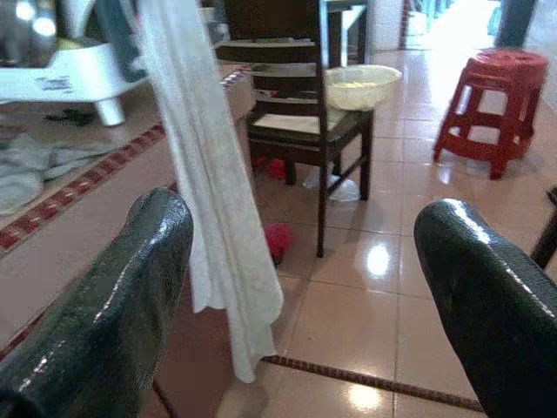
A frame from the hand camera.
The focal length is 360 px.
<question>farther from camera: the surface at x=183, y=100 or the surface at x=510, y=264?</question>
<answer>surface at x=183, y=100</answer>
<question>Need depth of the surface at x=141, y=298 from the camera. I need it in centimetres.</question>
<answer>6.6</answer>
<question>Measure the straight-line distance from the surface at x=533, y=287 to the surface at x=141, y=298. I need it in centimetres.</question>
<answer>7.2</answer>
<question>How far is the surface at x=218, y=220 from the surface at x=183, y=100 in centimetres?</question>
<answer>19.4</answer>
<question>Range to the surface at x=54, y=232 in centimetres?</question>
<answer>31.1</answer>
